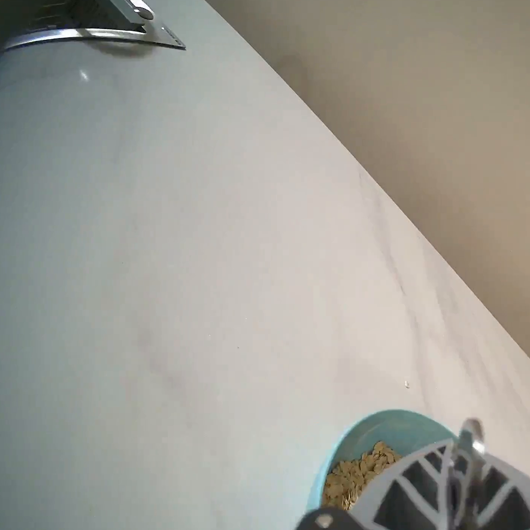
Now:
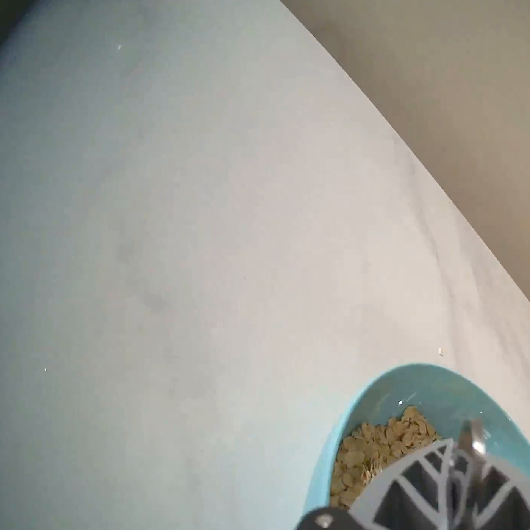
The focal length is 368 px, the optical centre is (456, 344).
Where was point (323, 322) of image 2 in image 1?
[304, 374]
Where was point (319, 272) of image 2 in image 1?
[297, 329]
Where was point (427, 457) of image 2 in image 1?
on the gripper
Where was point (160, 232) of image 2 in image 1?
[165, 318]
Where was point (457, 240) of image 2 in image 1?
[422, 268]
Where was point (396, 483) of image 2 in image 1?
on the gripper
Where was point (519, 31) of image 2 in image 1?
[474, 62]
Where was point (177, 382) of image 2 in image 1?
[196, 445]
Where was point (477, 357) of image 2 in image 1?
[442, 383]
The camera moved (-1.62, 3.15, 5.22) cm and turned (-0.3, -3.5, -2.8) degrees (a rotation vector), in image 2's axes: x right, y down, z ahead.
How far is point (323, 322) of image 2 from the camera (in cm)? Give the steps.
In image 1: (304, 374)
Lens distortion: small
With the camera's turn undone = (304, 374) rotated by (0.3, 3.5, 2.8) degrees = (329, 365)
Shift in y = 365 − 322 = 43 px
Pixels from centre = 365 − 344 = 21 px
Depth = (focal length × move down − pixels from centre × move ahead) / shift = (368 × 3.15 − 21 × 5.22) / 43 = (1159.2 − 109.62) / 43 = 1049.58 / 43 = 24.4 cm
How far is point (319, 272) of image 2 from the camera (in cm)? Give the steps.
In image 1: (297, 329)
Lens distortion: small
With the camera's turn undone = (297, 329) rotated by (0.3, 3.5, 2.8) degrees = (324, 320)
Shift in y = 320 − 272 = 48 px
Pixels from centre = 320 − 344 = -24 px
Depth = (focal length × move down − pixels from centre × move ahead) / shift = (368 × 3.15 − (-24) × 5.22) / 48 = (1159.2 − (-125.28)) / 48 = 1284.48 / 48 = 26.8 cm
